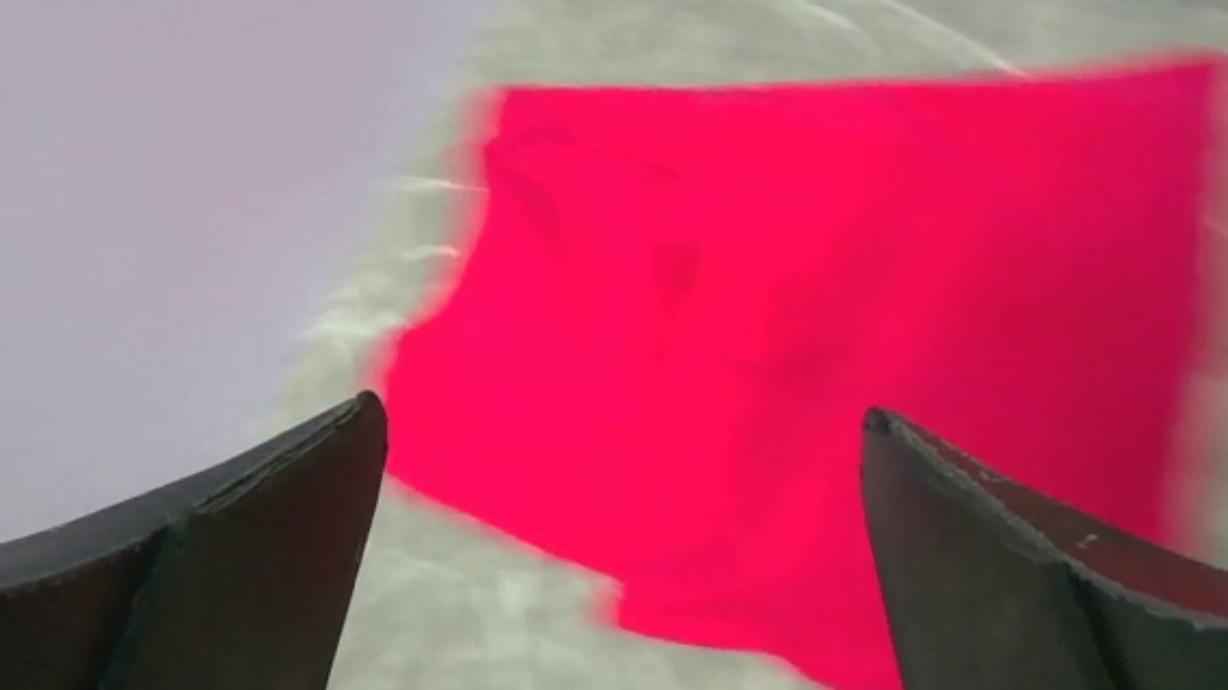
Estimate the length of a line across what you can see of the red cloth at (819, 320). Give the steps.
Physical size ≈ 28.4 cm
Opposite edges: (809, 88), (837, 689)
Size in pixels = sqrt((837 - 809)^2 + (689 - 88)^2) = 602 px
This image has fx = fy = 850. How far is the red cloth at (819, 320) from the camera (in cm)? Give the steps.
Distance = focal length * physical size / size in pixels = 850 * 28.4 / 602 = 40.1 cm
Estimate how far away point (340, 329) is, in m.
0.60
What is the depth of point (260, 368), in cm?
59.4
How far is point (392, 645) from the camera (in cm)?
46.3
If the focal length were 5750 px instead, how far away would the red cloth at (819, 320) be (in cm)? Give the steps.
Distance = focal length * physical size / size in pixels = 5750 * 28.4 / 602 = 271.3 cm
